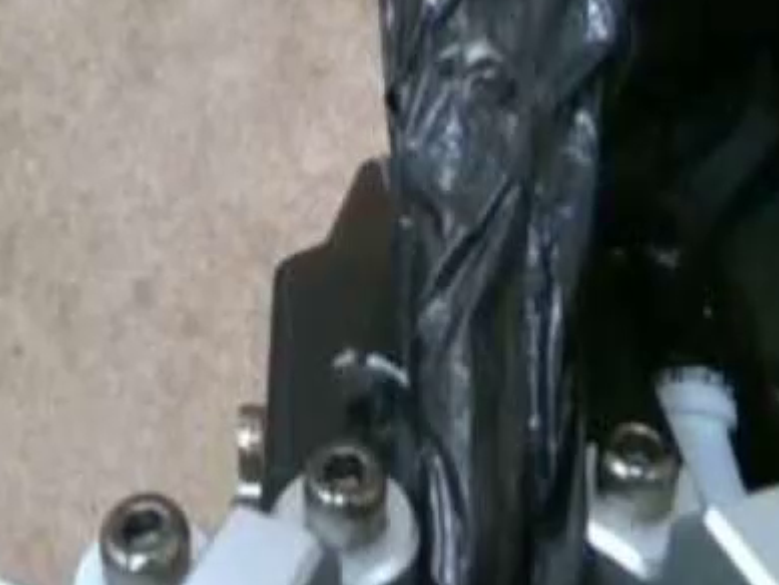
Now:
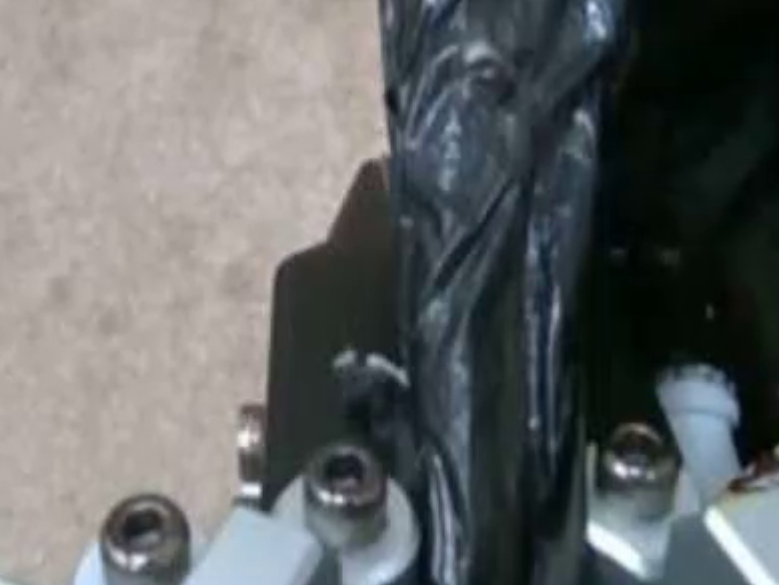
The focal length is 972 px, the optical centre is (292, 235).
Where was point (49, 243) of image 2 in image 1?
[131, 244]
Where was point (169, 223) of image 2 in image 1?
[249, 230]
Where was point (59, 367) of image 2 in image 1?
[141, 367]
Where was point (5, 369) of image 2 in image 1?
[88, 366]
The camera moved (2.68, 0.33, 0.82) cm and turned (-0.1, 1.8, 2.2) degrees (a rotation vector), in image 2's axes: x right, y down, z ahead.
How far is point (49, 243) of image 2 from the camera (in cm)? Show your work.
In image 1: (131, 244)
Lens distortion: small
Without the rotation = (131, 244) rotated by (0.1, -1.8, -2.2) degrees = (100, 249)
Parallax in x = 100 - 49 = 51 px
Pixels from centre = 100 - 292 = -192 px
Depth = (focal length * move right - pixels from centre * move ahead) / parallax = (972 * 2.68 - (-192) * 0.82) / 51 = (2604.96 - (-157.44)) / 51 = 2762.4 / 51 = 54.2 cm
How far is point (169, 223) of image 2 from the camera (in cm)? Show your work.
In image 1: (249, 230)
Lens distortion: small
Without the rotation = (249, 230) rotated by (0.1, -1.8, -2.2) degrees = (218, 231)
Parallax in x = 218 - 169 = 49 px
Pixels from centre = 218 - 292 = -74 px
Depth = (focal length * move right - pixels from centre * move ahead) / parallax = (972 * 2.68 - (-74) * 0.82) / 49 = (2604.96 - (-60.68)) / 49 = 2665.64 / 49 = 54.4 cm
